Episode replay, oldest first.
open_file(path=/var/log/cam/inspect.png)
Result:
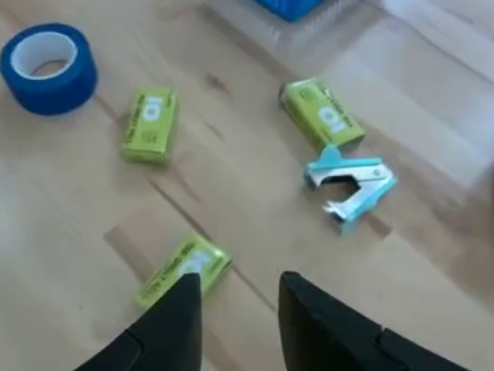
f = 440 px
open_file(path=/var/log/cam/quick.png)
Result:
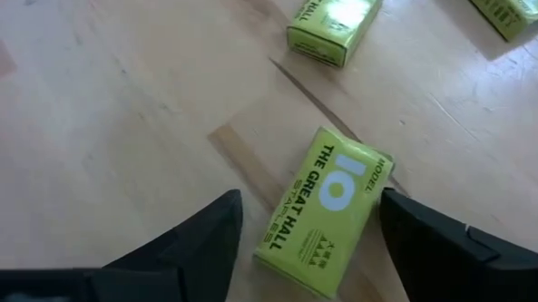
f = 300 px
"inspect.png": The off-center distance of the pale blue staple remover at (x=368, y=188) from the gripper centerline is 82 millimeters to the right.
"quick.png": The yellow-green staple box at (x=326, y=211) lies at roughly 89 millimeters from the camera.
